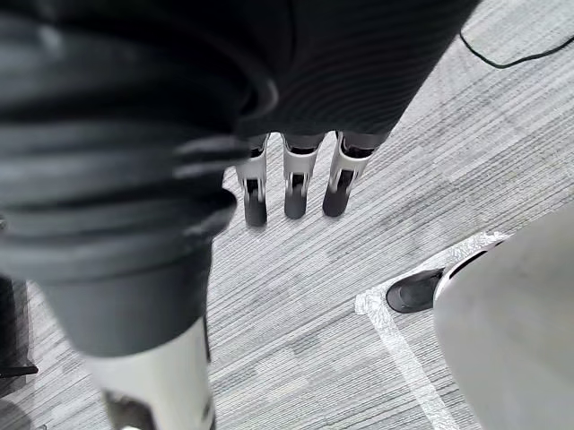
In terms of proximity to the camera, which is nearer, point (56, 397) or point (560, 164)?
point (560, 164)

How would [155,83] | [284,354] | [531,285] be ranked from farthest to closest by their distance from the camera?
1. [284,354]
2. [531,285]
3. [155,83]

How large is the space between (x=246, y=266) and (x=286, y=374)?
25.0 centimetres

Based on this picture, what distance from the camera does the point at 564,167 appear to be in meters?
0.450

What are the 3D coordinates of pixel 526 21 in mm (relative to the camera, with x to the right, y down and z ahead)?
(453, -373, 480)

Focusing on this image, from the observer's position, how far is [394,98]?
71 mm

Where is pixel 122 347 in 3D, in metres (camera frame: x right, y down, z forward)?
(-0.030, 0.024, 0.053)

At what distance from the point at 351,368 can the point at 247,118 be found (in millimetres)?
588

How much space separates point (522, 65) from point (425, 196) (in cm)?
28.2

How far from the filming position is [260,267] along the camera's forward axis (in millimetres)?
632

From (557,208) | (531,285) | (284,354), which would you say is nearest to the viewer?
(531,285)

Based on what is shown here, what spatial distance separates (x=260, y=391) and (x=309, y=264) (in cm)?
30.3

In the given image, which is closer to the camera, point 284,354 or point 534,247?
point 534,247

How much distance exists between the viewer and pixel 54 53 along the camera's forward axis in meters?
0.036

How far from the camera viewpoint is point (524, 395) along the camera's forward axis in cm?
12.0

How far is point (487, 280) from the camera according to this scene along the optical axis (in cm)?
15.0

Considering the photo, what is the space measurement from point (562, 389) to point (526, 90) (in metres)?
0.580

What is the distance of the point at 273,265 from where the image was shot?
0.621 m

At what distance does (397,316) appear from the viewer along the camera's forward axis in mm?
520

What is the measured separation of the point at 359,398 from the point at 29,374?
3.583 feet

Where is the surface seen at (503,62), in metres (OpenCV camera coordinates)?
(0.411, -0.298, 0.490)

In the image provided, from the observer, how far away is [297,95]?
0.064 m

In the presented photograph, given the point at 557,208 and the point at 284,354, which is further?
the point at 284,354
